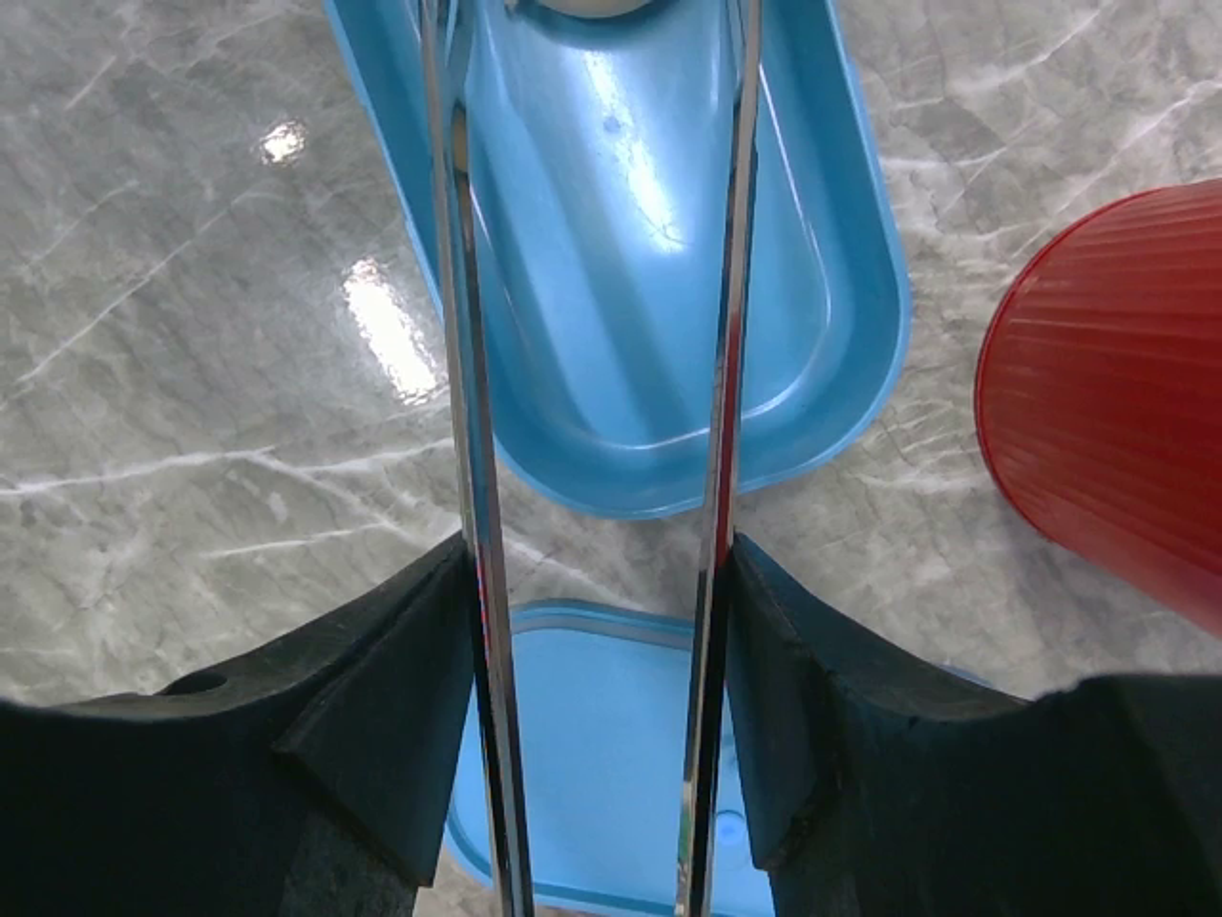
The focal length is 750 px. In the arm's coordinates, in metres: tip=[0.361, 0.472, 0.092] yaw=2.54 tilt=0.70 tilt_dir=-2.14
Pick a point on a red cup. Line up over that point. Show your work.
Red cup: at (1100, 358)
Going straight down, the gripper lands at: (609, 504)
Error right in the picture ≈ 0.105 m
Error up in the picture ≈ 0.037 m
Picture right, in the arm's axes = (cos(yaw), sin(yaw)) = (cos(2.54), sin(2.54)) = (-0.824, 0.566)
Picture up, in the arm's axes = (-sin(yaw), cos(yaw)) = (-0.566, -0.824)
Move = error right × picture right + error up × picture up = 0.105 × (-0.824, 0.566) + 0.037 × (-0.566, -0.824) = (-0.107, 0.029) m
New position = tip + move = (0.361, 0.472) + (-0.107, 0.029) = (0.254, 0.501) m
Distance to move = √((-0.107)² + 0.029²) = 0.111 m
Lined up before the move (within 0.02 m)? 0.111 ≥ 0.02, so no
